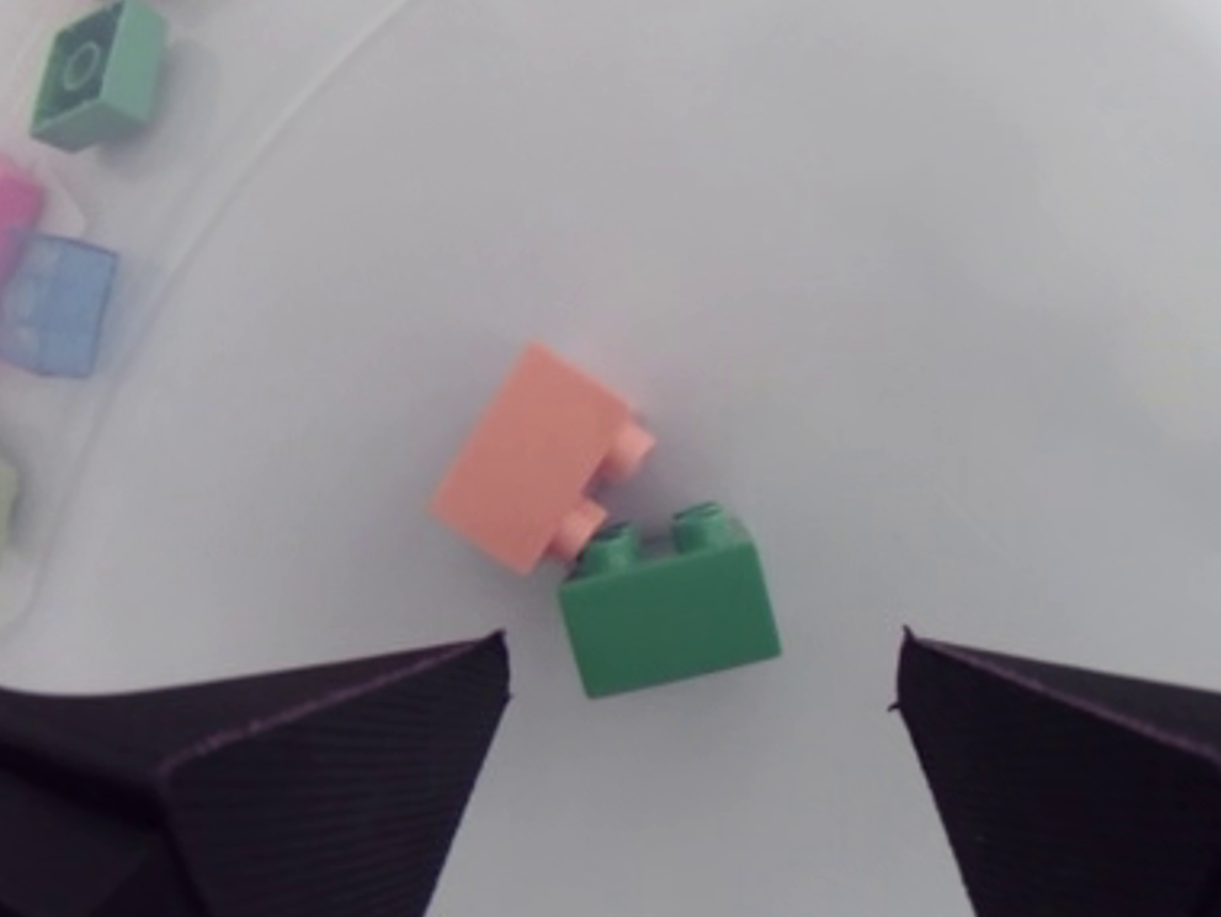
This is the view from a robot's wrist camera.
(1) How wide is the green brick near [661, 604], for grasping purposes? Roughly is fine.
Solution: 21 millimeters.
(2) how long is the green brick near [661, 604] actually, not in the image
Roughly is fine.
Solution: 31 millimeters.
